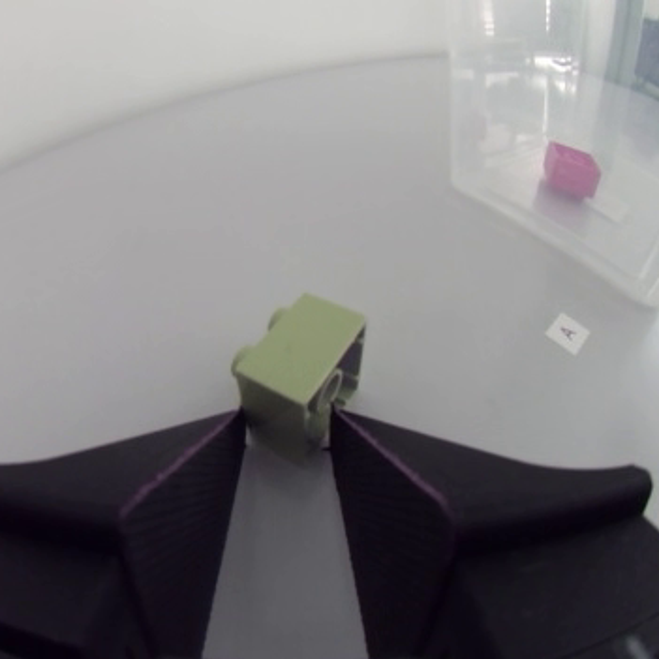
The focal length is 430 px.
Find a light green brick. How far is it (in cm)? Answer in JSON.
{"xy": [305, 367], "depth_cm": 9.4}
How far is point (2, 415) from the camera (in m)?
0.122
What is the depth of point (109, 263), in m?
0.182
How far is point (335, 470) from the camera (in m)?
0.099
